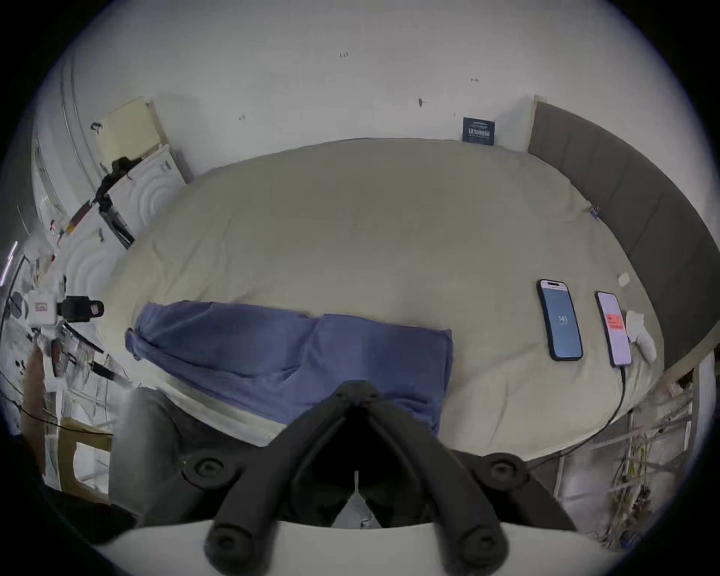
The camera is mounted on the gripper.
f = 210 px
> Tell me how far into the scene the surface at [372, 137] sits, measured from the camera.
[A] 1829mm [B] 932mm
B
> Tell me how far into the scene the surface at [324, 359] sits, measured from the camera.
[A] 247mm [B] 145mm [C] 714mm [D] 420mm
A
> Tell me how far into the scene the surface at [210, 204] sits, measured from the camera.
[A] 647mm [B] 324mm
A
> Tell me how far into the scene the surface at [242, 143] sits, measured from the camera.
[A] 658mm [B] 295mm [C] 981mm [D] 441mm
C
